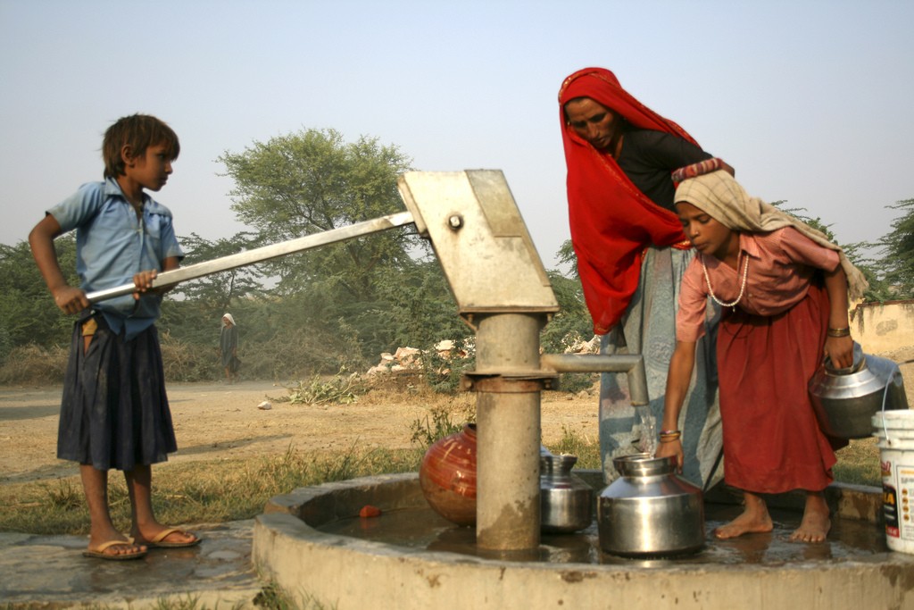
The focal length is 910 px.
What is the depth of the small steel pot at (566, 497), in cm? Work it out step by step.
Endpoints: (566, 454), (566, 533)
True size ≈ 28.1 cm
Size in the image = 533 - 454 = 79 px
Depth = focal length · true size / size in the image = 910 · 28.1 / 79 = 323.7 cm
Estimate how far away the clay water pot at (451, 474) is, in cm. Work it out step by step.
Endpoints: (468, 423), (468, 525)
True size ≈ 38.0 cm
Size in the image = 525 - 423 = 102 px
Depth = focal length · true size / size in the image = 910 · 38.0 / 102 = 339.0 cm
